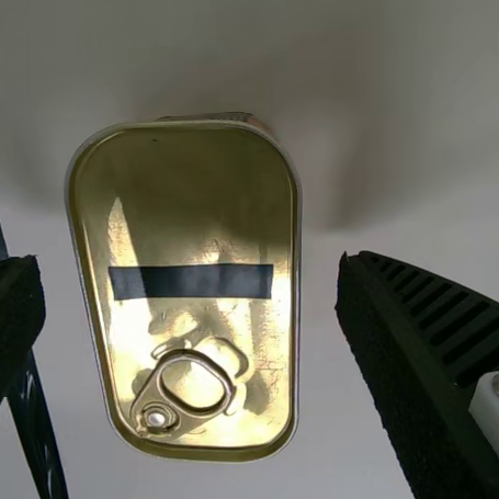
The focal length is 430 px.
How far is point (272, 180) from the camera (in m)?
0.101
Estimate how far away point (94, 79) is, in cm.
14.0
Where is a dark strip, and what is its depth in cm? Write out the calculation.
Location: (226, 280)
Opposite edges: (112, 282), (271, 281)
Span in pixels = sqrt((271 - 112)^2 + (282 - 281)^2) = 159 px
Physical span ≈ 4.2 cm
Distance from the camera = focal length * physical span / span in pixels = 430 * 4.2 / 159 = 11.4 cm
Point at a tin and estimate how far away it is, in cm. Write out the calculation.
Location: (184, 203)
Opposite edges: (86, 298), (298, 282)
Span in pixels = sqrt((298 - 86)^2 + (298 - 282)^2) = 213 px
Physical span ≈ 5.7 cm
Distance from the camera = focal length * physical span / span in pixels = 430 * 5.7 / 213 = 11.5 cm
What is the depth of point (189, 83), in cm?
13.8
